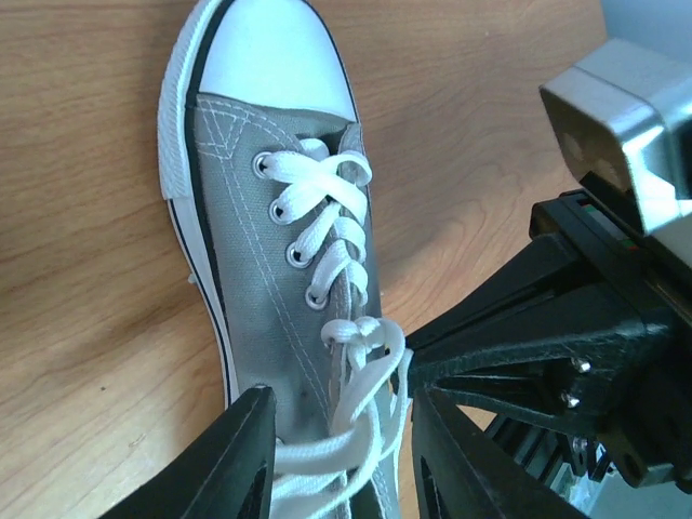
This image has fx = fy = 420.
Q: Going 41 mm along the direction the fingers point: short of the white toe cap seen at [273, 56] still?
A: yes
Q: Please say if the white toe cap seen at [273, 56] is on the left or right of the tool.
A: left
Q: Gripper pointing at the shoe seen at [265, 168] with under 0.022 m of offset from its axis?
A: no
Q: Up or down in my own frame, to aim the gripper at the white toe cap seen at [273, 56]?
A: up
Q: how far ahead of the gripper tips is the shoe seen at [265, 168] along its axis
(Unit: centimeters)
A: 7.1
